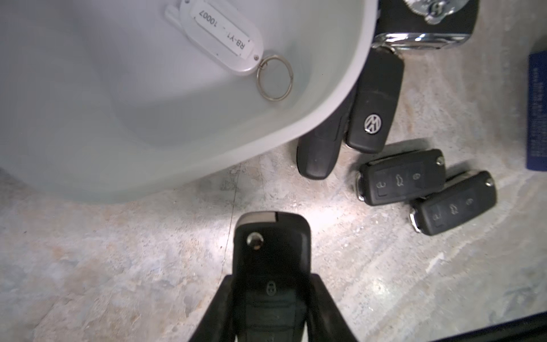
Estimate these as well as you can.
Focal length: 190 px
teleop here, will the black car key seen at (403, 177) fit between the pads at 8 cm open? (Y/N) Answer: Y
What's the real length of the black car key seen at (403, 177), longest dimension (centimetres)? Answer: I'd guess 6.8 cm.
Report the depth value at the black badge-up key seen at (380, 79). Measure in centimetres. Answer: The camera is 13.1 cm from the black badge-up key seen at (380, 79).
